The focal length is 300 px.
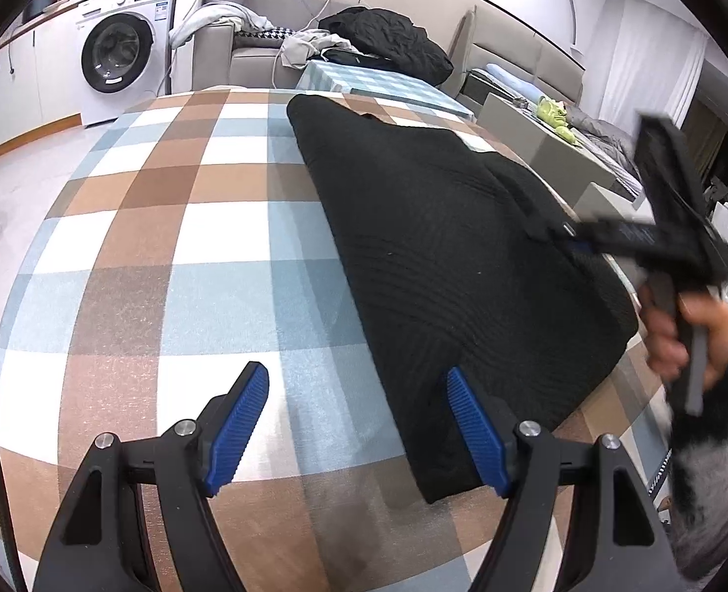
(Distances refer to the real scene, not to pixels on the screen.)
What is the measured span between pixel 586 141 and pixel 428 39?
144.2 cm

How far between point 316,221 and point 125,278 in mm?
156

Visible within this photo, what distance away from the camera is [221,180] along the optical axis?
0.244m

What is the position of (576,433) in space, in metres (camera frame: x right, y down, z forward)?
(0.164, 0.108, 0.174)

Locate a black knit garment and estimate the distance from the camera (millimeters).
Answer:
(440, 252), 171 millimeters

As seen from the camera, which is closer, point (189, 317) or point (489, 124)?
point (189, 317)

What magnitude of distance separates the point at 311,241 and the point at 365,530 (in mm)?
194

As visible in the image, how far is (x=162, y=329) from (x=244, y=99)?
16.83 inches

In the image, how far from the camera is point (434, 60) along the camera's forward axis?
136.1cm

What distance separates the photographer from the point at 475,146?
1.673 ft

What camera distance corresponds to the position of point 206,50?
40.51 inches

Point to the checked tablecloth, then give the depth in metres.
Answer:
[167,282], 0.168 metres

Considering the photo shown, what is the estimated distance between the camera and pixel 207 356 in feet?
0.489

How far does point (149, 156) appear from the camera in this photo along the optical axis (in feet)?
0.806

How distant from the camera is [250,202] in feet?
0.770

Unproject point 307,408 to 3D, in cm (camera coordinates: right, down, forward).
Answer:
(-2.9, 5.9, 14.9)

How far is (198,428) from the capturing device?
0.071 meters

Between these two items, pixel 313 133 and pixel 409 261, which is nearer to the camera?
pixel 409 261

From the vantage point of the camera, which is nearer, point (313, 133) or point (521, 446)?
point (521, 446)

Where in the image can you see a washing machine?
[114, 55]
